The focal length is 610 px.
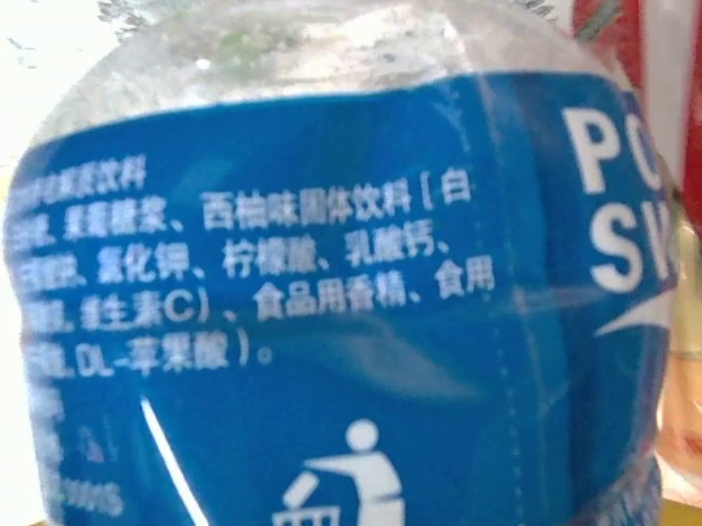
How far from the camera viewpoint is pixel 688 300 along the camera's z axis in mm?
127

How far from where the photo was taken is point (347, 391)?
5.7cm

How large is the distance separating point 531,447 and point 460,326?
14 mm

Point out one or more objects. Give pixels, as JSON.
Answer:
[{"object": "clear bottle", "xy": [339, 370]}]

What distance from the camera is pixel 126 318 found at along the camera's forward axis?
0.059 metres

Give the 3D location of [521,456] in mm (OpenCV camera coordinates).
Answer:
(17, 19, 59)

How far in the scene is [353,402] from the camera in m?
0.057

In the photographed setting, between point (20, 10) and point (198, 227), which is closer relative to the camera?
point (198, 227)

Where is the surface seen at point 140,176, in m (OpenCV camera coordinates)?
(-0.021, -0.009, 0.060)

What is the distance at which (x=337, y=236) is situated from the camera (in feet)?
0.198

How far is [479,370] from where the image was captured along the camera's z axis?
0.059m

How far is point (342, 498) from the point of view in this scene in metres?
0.055

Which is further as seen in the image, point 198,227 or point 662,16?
point 662,16

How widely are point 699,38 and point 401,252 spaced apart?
0.352 ft

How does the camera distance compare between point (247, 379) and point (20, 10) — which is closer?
point (247, 379)

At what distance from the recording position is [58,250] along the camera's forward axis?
63 mm
